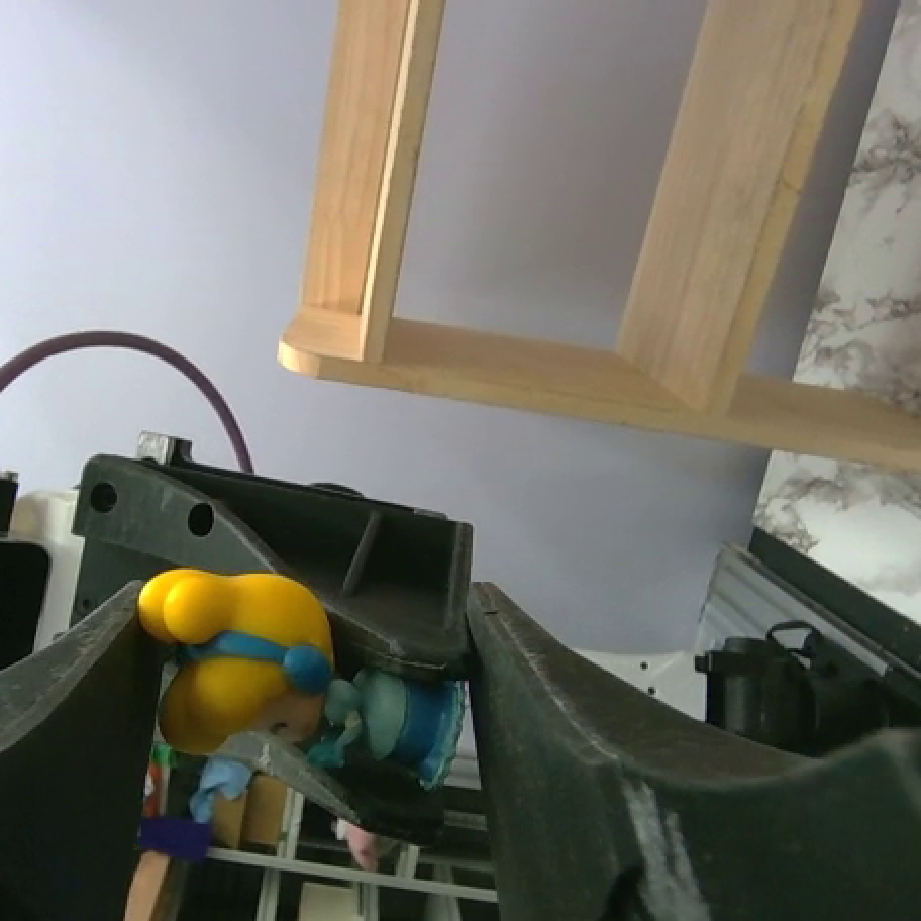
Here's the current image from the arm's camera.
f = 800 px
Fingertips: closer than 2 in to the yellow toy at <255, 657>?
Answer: Yes.
